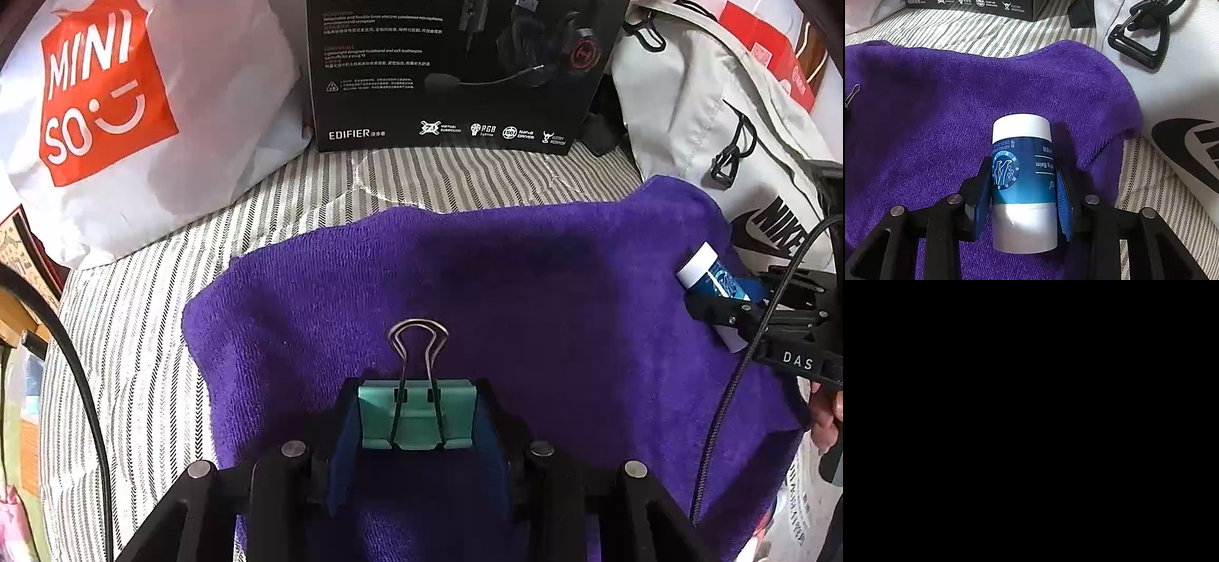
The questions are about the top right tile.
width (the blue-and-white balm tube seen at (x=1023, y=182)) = 1.3 inches
